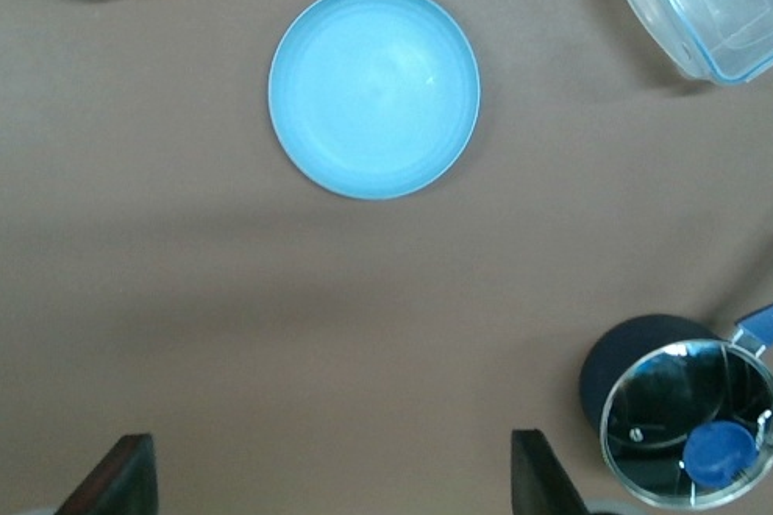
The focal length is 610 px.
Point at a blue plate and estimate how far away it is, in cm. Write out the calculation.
Pixel: (374, 85)
Edge pixels: (298, 167), (448, 17)
Size in the image = √((448 − 298)² + (167 − 17)²) = 212 px
True size ≈ 20.1 cm
Depth = focal length × true size / size in the image = 610 × 20.1 / 212 = 57.8 cm
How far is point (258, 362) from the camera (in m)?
0.64
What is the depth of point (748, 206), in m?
0.60
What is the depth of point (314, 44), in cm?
57.5
